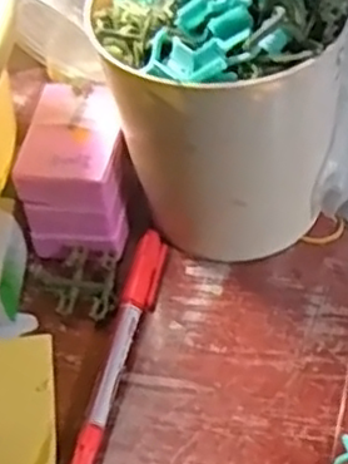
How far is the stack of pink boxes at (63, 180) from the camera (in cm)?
40.5
